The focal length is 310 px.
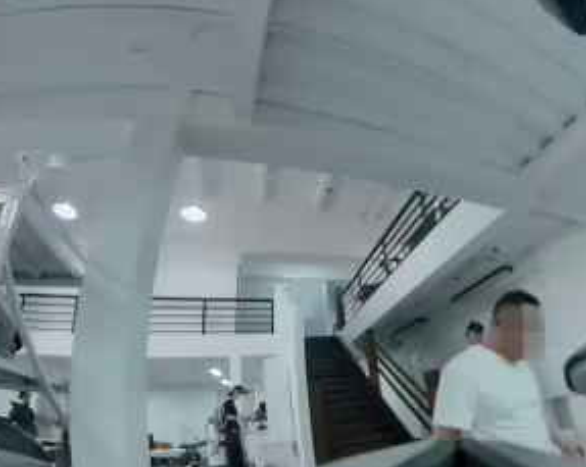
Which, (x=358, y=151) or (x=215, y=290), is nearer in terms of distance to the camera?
(x=358, y=151)

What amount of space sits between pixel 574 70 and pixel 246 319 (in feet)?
21.621

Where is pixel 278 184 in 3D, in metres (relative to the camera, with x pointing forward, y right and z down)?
(7.440, -0.333, -1.088)

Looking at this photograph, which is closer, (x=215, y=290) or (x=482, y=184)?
(x=482, y=184)

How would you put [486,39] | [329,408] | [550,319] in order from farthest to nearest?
1. [329,408]
2. [550,319]
3. [486,39]

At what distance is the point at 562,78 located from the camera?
139.6 centimetres

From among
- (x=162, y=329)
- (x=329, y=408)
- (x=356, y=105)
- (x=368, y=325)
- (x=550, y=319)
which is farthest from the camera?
(x=162, y=329)

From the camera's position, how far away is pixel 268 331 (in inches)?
262.62

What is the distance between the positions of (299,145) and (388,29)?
2.592ft

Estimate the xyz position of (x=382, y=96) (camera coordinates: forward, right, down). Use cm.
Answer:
(183.1, 48.1, -84.7)

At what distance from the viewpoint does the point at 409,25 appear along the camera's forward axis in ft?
4.721

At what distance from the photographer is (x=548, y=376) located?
2420 millimetres

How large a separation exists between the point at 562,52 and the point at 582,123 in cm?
62.8

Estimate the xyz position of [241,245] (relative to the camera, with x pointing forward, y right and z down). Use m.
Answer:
(7.470, -1.136, 0.261)

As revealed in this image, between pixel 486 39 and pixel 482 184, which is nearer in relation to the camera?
pixel 486 39

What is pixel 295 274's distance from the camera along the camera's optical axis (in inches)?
309.33

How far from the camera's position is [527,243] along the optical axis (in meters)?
3.007

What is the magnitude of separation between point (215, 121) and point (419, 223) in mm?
3199

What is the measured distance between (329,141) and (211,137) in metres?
0.655

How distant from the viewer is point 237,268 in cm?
723.7

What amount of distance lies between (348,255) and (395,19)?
6442 millimetres

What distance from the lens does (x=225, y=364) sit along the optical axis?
645.9cm

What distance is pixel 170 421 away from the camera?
6.873m
